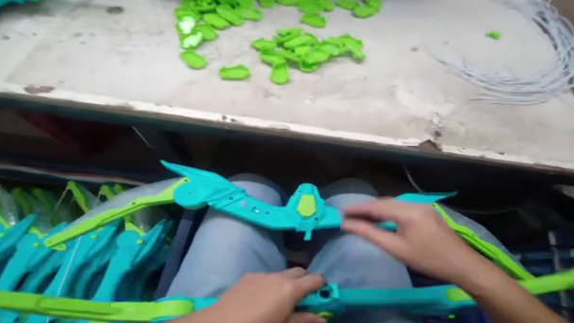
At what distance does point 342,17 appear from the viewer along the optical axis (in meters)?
0.49

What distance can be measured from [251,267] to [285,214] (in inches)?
4.08

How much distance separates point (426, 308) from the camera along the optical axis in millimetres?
349

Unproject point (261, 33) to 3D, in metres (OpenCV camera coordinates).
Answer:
(-0.037, -0.245, 0.451)

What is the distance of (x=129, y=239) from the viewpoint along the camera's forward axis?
1.890 ft

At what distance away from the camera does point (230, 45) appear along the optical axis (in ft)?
1.43

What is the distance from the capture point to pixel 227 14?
0.45 meters

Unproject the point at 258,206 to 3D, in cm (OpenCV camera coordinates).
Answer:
(-3.8, 8.1, 40.7)

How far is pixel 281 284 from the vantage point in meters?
0.28

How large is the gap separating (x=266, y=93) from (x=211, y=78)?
7.6 centimetres

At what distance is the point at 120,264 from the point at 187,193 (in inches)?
11.87

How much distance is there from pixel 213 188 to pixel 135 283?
41.8 centimetres

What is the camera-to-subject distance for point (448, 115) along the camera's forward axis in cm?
41.0

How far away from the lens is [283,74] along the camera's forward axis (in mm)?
408

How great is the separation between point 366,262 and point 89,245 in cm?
54.6

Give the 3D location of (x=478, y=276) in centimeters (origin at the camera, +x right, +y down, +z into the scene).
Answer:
(14.9, 11.8, 23.0)

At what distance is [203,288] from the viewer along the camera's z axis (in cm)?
37.4
